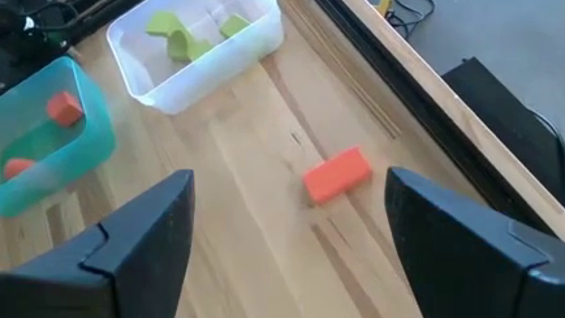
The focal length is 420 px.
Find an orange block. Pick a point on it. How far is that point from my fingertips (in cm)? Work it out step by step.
Where the fingertips would meet: at (294, 185), depth: about 10.9 cm
Orange block: at (343, 171), depth: about 39.7 cm
Forward = object depth - fingertip depth = 39.7 - 10.9 = 28.8 cm
Right of the fingertips: about 7.4 cm
Down from the fingertips: about 3.6 cm
Total distance = sqrt(forward^2 + right^2 + down^2) = sqrt(28.8^2 + 7.4^2 + 3.6^2) = 30.0 cm
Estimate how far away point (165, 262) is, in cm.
8.1
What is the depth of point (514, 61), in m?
1.265
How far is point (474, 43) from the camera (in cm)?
133.2
